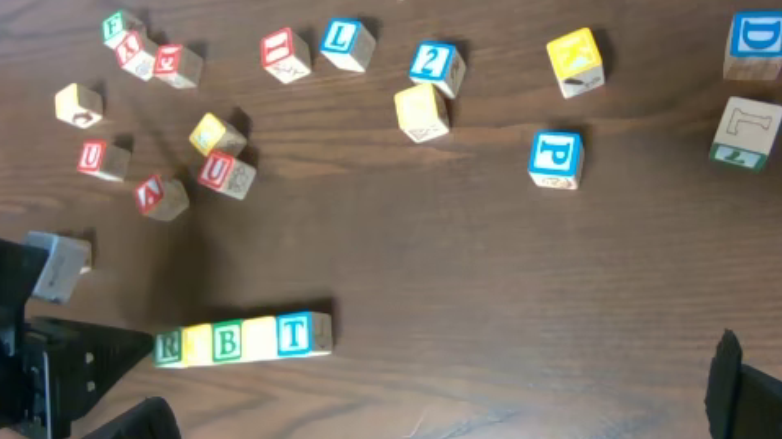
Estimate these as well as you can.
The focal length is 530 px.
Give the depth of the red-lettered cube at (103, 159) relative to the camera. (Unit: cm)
Maybe 50.2 cm.
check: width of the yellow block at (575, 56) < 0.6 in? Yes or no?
no
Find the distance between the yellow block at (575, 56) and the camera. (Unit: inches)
Its depth is about 13.9 in.
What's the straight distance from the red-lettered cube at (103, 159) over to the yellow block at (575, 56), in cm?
Looks like 43.8 cm.
